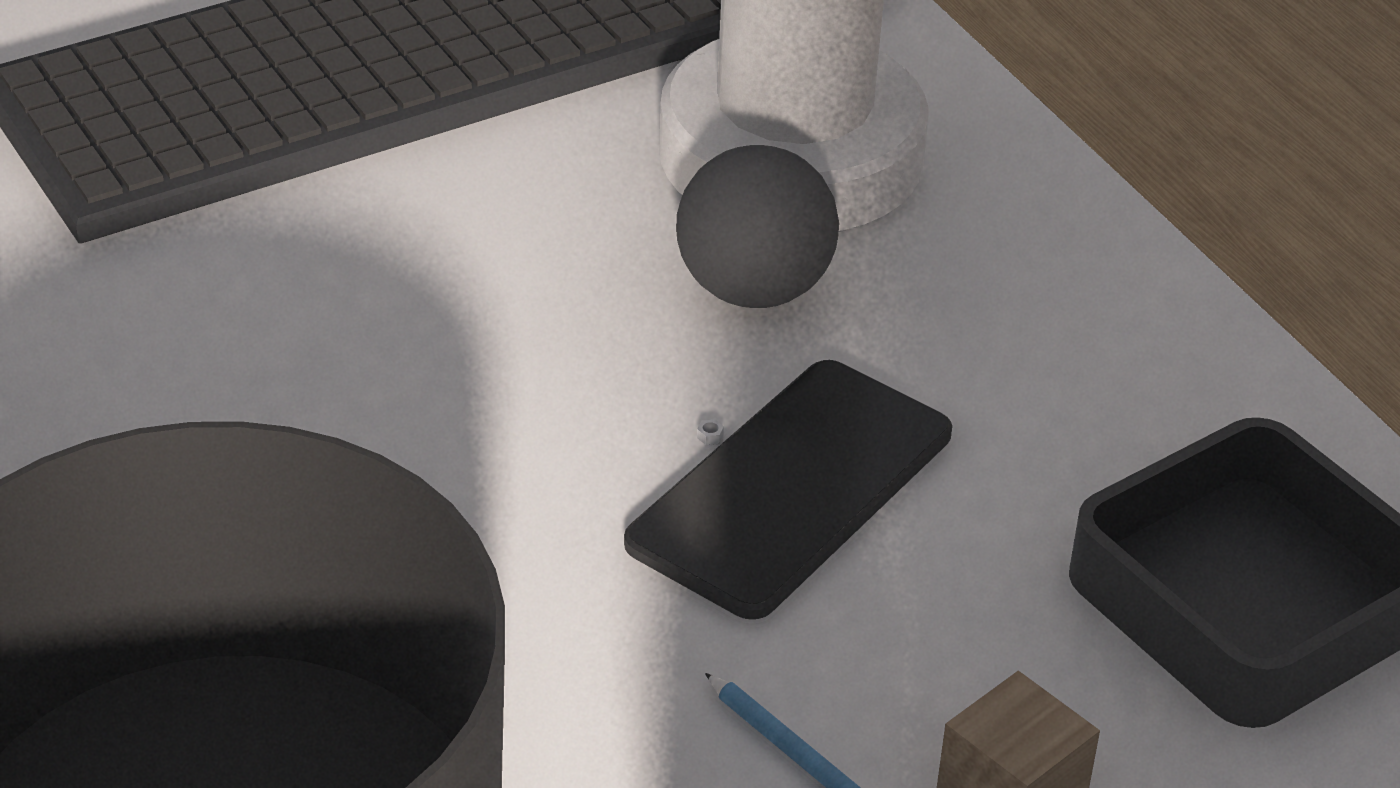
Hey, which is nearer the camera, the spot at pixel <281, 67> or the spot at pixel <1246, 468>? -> The spot at pixel <1246, 468>.
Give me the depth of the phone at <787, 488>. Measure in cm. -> About 111.6cm.
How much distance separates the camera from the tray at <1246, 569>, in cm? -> About 109.8cm.
